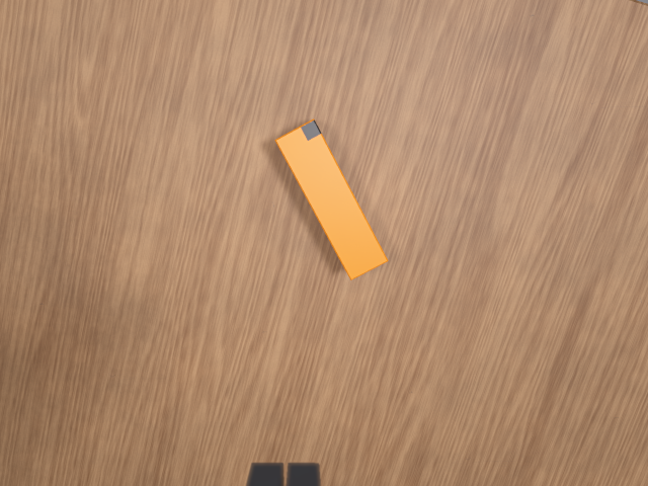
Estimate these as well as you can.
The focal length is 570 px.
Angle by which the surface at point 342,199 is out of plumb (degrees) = 90 deg
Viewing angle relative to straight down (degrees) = 12 deg
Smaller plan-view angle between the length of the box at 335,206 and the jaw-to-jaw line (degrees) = 62 deg
